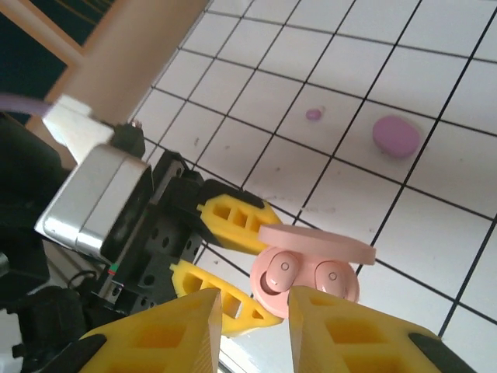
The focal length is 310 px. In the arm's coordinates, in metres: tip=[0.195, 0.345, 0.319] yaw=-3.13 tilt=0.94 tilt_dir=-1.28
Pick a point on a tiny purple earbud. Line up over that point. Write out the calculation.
Tiny purple earbud: at (314, 114)
Where the gripper would land: (348, 319)
Error right in the picture ≈ -0.007 m
Error up in the picture ≈ 0.279 m
Picture right, in the arm's axes = (cos(yaw), sin(yaw)) = (cos(-3.13), sin(-3.13)) = (-1.000, -0.012)
Picture up, in the arm's axes = (-sin(yaw), cos(yaw)) = (0.012, -1.000)
Move = error right · picture right + error up · picture up = -0.007 · (-1.000, -0.012) + 0.279 · (0.012, -1.000) = (0.010, -0.279) m
Target = tip + move = (0.195, 0.345) + (0.010, -0.279) = (0.205, 0.066) m
Distance to move = √(0.010² + (-0.279)²) = 0.279 m
Lined up to begin with (within 0.02 m)? 0.279 ≥ 0.02, so no
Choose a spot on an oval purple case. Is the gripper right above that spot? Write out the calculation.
Oval purple case: at (396, 136)
Where the gripper would land: (348, 319)
Error right in the picture ≈ 0.091 m
Error up in the picture ≈ 0.209 m
Picture right, in the arm's axes = (cos(yaw), sin(yaw)) = (cos(-3.13), sin(-3.13)) = (-1.000, -0.012)
Picture up, in the arm's axes = (-sin(yaw), cos(yaw)) = (0.012, -1.000)
Move = error right · picture right + error up · picture up = 0.091 · (-1.000, -0.012) + 0.209 · (0.012, -1.000) = (-0.088, -0.210) m
Target = tip + move = (0.195, 0.345) + (-0.088, -0.210) = (0.107, 0.135) m
Distance to move = √((-0.088)² + (-0.210)²) = 0.228 m
Lined up (within 0.02 m)? 0.228 ≥ 0.02, so no
